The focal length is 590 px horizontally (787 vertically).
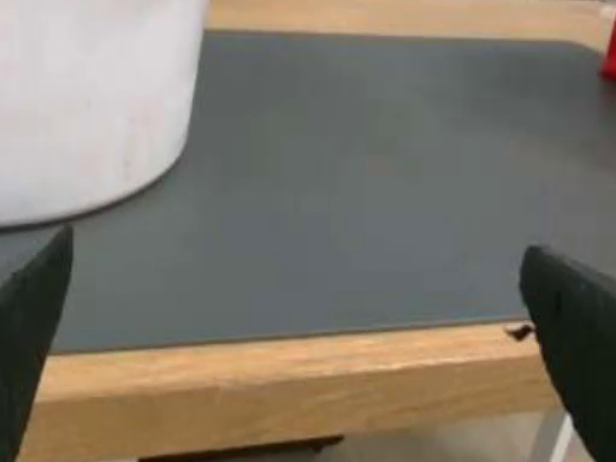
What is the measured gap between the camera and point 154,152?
0.284m

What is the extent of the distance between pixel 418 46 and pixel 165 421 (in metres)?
0.460

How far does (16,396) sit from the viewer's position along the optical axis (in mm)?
99

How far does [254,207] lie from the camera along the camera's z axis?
11.73 inches

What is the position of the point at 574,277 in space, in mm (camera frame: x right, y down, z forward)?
(50, 7, 115)

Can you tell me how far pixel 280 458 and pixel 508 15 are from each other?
832mm

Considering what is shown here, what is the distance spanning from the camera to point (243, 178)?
32.0 cm

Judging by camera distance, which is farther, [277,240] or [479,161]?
[479,161]

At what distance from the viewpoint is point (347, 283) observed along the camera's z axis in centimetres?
25.8

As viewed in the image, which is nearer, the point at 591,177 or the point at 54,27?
the point at 54,27

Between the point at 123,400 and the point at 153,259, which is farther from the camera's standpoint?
the point at 153,259

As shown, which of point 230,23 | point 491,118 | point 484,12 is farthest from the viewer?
point 484,12

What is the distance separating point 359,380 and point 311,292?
0.038 metres

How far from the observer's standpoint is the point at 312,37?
57.9cm

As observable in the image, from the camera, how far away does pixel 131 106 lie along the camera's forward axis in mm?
257

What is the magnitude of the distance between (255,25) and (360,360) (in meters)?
0.432

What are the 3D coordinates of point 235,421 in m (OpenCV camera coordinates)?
(-0.027, 0.053, 0.213)

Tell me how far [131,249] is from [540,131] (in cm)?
31.3

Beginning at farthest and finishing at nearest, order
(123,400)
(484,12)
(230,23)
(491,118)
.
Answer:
(484,12) → (230,23) → (491,118) → (123,400)

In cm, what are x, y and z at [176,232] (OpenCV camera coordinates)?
(-6.2, 0.1, 27.0)

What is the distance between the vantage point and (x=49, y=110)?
231 mm

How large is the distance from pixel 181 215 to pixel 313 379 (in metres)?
0.102

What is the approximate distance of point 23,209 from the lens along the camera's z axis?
246 millimetres
